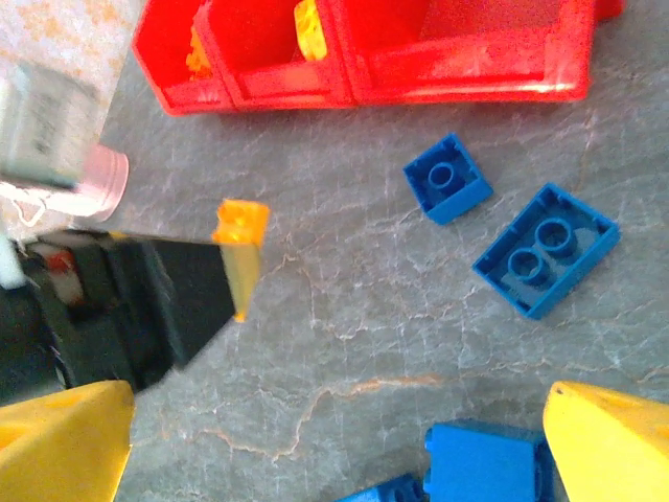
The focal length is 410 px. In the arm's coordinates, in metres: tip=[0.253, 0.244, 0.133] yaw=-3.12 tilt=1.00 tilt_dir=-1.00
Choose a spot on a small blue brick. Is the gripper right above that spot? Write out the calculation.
Small blue brick: at (484, 462)
Where the gripper would land: (506, 396)
Error right in the picture ≈ -0.001 m
Error up in the picture ≈ -0.023 m
Picture right, in the arm's axes = (cos(yaw), sin(yaw)) = (cos(-3.12), sin(-3.12)) = (-1.000, -0.022)
Picture up, in the arm's axes = (-sin(yaw), cos(yaw)) = (0.022, -1.000)
Move = error right × picture right + error up × picture up = -0.001 × (-1.000, -0.022) + (-0.023) × (0.022, -1.000) = (0.000, 0.023) m
New position = tip + move = (0.253, 0.244) + (0.000, 0.023) = (0.253, 0.267) m
Length of the move = √(0.000² + 0.023²) = 0.023 m
Lined up (within 0.02 m)? 0.023 ≥ 0.02, so no
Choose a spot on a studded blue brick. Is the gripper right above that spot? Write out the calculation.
Studded blue brick: at (556, 241)
Where the gripper would land: (506, 396)
Error right in the picture ≈ 0.032 m
Error up in the picture ≈ 0.062 m
Picture right, in the arm's axes = (cos(yaw), sin(yaw)) = (cos(-3.12), sin(-3.12)) = (-1.000, -0.022)
Picture up, in the arm's axes = (-sin(yaw), cos(yaw)) = (0.022, -1.000)
Move = error right × picture right + error up × picture up = 0.032 × (-1.000, -0.022) + 0.062 × (0.022, -1.000) = (-0.031, -0.063) m
New position = tip + move = (0.253, 0.244) + (-0.031, -0.063) = (0.222, 0.181) m
Length of the move = √((-0.031)² + (-0.063)²) = 0.070 m
Lined up (within 0.02 m)? 0.070 ≥ 0.02, so no
